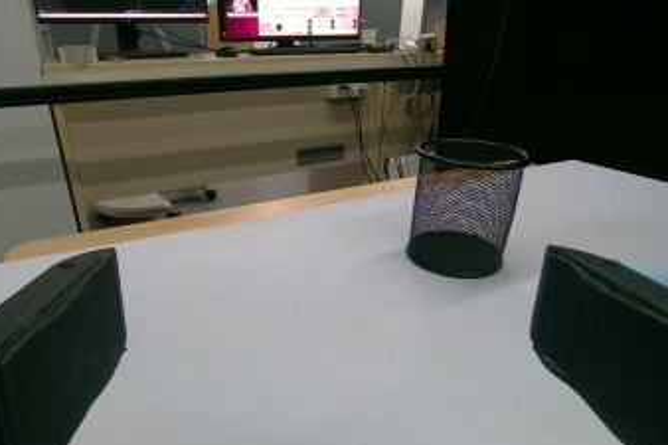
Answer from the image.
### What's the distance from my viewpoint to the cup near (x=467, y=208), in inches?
approx. 13 inches

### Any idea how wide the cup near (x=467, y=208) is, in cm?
approx. 8 centimeters

